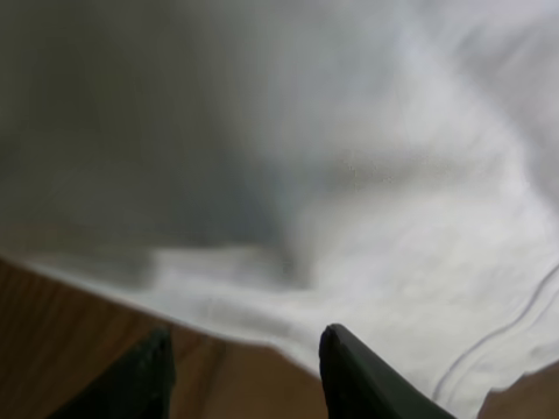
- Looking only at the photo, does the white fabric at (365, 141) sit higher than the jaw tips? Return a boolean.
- true
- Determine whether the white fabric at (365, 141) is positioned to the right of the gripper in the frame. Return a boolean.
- true
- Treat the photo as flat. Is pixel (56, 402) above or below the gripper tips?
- below
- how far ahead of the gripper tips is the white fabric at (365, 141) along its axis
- 14 millimeters
